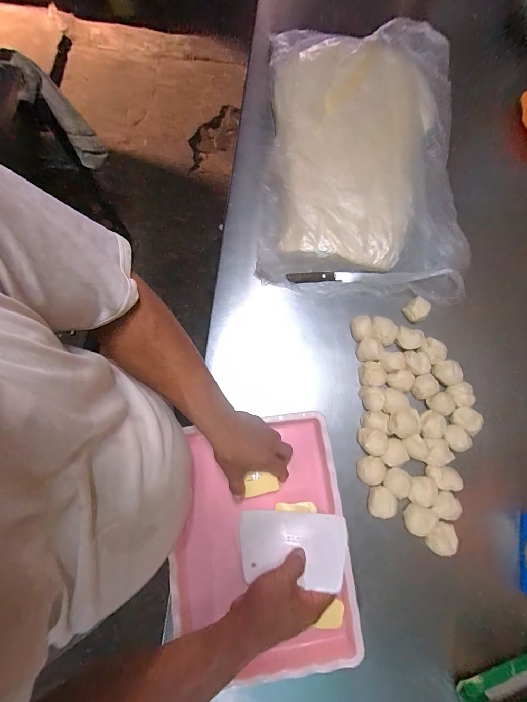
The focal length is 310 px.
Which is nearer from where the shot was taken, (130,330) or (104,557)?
(104,557)

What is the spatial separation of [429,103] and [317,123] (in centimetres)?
24.3

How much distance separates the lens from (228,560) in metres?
0.487

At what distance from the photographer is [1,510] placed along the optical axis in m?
0.168

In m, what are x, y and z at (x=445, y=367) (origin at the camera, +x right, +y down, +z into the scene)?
(0.332, 0.029, 0.568)

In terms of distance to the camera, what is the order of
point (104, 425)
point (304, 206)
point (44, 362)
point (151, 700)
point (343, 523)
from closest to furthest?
point (44, 362)
point (104, 425)
point (151, 700)
point (343, 523)
point (304, 206)

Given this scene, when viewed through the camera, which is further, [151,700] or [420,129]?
[420,129]

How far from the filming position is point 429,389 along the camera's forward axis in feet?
1.834

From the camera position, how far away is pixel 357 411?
0.568 m

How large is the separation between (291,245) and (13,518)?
518 millimetres

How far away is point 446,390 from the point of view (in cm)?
56.2

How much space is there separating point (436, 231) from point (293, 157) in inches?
12.54

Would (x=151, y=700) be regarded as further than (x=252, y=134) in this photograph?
No

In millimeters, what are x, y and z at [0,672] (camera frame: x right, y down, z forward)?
(-147, 179, 174)

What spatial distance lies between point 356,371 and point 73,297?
0.472 metres

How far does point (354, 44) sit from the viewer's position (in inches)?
26.35

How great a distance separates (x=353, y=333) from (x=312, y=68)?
22.46 inches

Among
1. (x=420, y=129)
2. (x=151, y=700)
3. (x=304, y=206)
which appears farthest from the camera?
(x=420, y=129)

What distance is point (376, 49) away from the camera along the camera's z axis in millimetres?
655

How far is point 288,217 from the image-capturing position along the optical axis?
1.844ft

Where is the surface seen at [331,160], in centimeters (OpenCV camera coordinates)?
(13.4, -37.5, 61.3)

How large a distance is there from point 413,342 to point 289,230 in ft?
1.006

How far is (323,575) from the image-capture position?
0.395m
